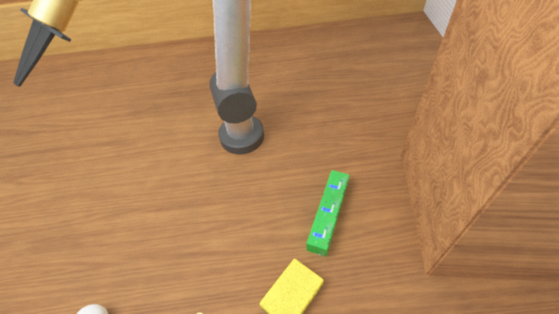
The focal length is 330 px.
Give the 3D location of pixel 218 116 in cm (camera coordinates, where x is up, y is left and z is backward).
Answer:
(11.7, 17.6, -95.3)

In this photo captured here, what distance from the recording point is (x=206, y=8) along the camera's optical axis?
1.134 metres

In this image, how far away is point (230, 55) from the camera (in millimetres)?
657

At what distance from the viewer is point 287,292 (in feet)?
2.009

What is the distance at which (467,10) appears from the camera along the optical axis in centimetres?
48.5

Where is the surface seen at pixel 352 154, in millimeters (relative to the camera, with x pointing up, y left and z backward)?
(7, -183, -837)

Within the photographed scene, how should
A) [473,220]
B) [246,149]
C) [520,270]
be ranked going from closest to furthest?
1. [473,220]
2. [520,270]
3. [246,149]

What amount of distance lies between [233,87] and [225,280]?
400 mm

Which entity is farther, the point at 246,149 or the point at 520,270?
the point at 246,149

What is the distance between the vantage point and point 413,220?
2.348ft

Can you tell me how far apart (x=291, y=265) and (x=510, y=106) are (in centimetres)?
44.6

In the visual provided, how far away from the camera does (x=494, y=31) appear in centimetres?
41.3

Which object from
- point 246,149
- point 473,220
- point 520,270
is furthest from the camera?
point 246,149

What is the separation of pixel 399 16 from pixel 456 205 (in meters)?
0.929

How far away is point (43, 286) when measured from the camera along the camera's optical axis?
679 millimetres

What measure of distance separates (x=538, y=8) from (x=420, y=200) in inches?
16.66

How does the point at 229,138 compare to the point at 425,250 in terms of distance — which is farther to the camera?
the point at 229,138

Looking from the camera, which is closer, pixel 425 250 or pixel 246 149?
pixel 425 250

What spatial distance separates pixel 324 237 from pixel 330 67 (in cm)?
59.8

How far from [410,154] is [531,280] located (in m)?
0.323

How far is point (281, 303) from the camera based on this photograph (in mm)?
601

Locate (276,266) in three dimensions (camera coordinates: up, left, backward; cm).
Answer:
(-22.3, 0.7, -67.2)

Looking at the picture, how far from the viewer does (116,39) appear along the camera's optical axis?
1.187m
